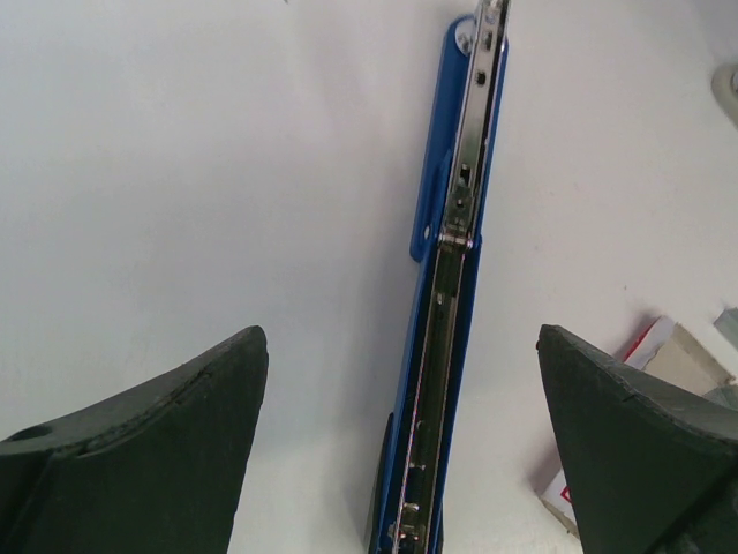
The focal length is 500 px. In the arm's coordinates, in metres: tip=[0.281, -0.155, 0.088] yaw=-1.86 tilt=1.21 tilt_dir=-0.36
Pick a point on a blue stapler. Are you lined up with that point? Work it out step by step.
Blue stapler: pixel (451, 290)
Going straight down, the gripper lands at: (371, 374)
Gap right in the image ~ 0.030 m
Gap up in the image ~ 0.033 m
Image right, in the arm's axes = (cos(yaw), sin(yaw)) = (cos(-1.86), sin(-1.86)) = (-0.285, -0.958)
Image up, in the arm's axes = (-sin(yaw), cos(yaw)) = (0.958, -0.285)
Move = gap right * image right + gap up * image up = 0.030 * (-0.285, -0.958) + 0.033 * (0.958, -0.285) = (0.023, -0.038) m
Goal = tip + move = (0.281, -0.155) + (0.023, -0.038) = (0.304, -0.193) m
Length of the move = sqrt(0.023**2 + (-0.038)**2) = 0.044 m
Lined up (within 0.02 m)? 0.044 >= 0.02, so no
